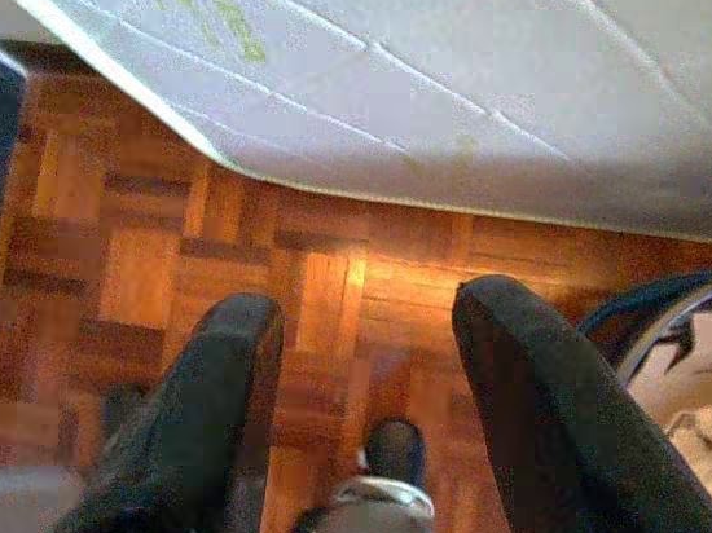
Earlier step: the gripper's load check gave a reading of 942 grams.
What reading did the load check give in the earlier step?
The load check gave a reading of 942 grams.
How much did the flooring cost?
The photo can't show what the flooring cost, so I can't tell.
camera to the surface at x=297, y=64 distance pls
Answer in inches. Digits only.
14.1
Can you tell if the surface at x=264, y=267 is closer to the camera than the point at x=474, y=73? Yes or no?
No
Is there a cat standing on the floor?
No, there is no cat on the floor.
The surface at x=496, y=211 vs the surface at x=458, y=10: how much deeper into the scene is the first, in inches? Digits only.
15.6
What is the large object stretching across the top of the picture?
It is a large whitish sheet-like surface with creases or seams and a pale edge along its bottom.
Which sits further from the lens, the surface at x=326, y=374 or the surface at x=311, y=26?
surface at x=326, y=374
